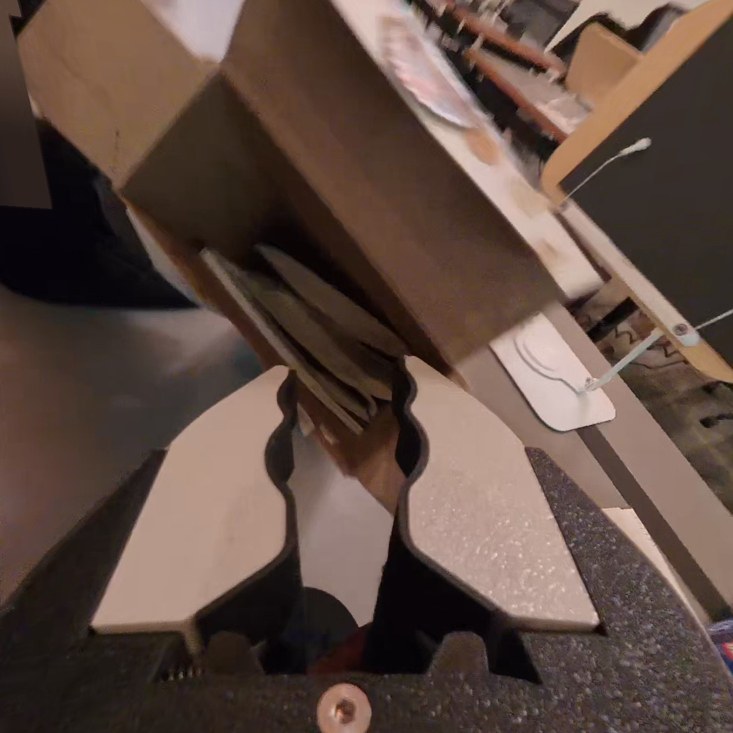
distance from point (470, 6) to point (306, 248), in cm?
281.6 centimetres

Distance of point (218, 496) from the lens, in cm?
8.0 centimetres

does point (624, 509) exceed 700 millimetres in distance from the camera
no

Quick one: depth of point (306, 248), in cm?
23.2 centimetres

